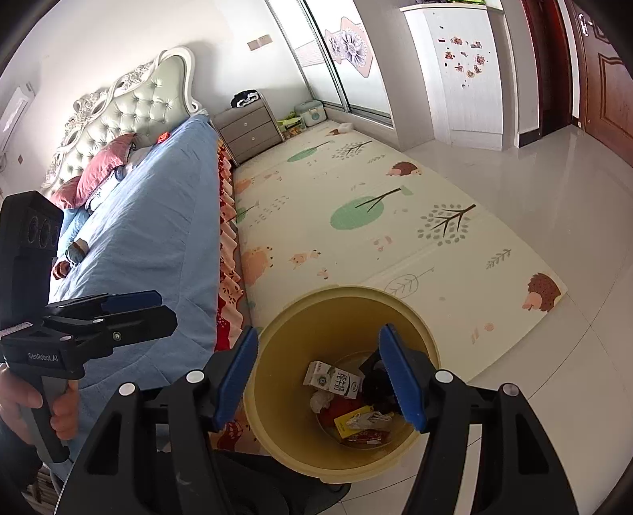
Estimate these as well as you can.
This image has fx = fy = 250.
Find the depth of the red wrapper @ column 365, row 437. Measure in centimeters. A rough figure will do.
40
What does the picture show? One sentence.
A bedroom with a blue-covered bed, a play mat decorated with trees and hedgehogs, and a yellowish bin with some trash in it in front of a gripper.
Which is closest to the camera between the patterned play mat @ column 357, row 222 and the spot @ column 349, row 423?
spot @ column 349, row 423
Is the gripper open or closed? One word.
Open
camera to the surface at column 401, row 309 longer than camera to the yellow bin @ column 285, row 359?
no
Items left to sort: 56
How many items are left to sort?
56 items
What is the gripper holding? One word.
Nothing
